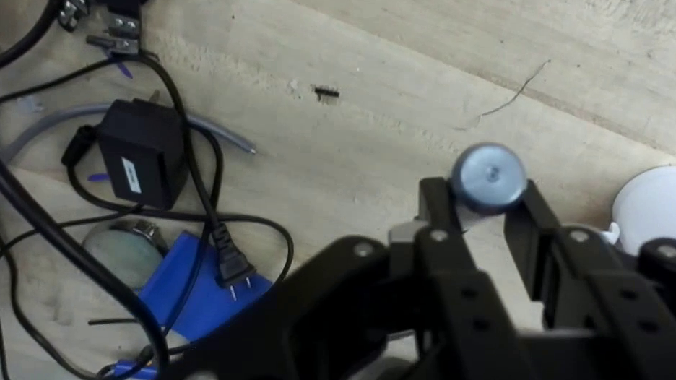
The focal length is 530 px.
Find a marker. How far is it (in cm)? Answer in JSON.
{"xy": [490, 179], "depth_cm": 15.5}
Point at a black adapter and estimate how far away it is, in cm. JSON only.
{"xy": [144, 151], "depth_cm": 29.7}
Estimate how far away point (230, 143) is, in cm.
35.0
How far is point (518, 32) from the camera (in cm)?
30.3
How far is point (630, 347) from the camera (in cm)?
8.3
